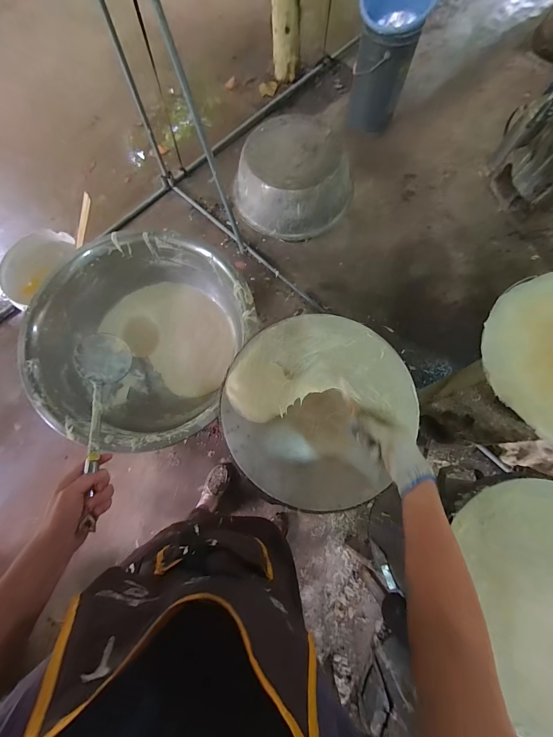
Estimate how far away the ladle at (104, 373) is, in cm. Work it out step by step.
Opposite edges: (94, 334), (94, 531)
Actual size ≈ 33.6 cm
Apparent size = 531 - 334 = 197 px
Focal length ≈ 300 px
Distance from the camera = focal length · actual size / apparent size = 300 · 33.6 / 197 = 51.2 cm
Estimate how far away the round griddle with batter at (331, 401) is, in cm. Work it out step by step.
Opposite edges: (219, 413), (419, 413)
Actual size ≈ 40.6 cm
Apparent size = 419 - 219 = 200 px
Distance from the camera = focal length · actual size / apparent size = 300 · 40.6 / 200 = 60.9 cm
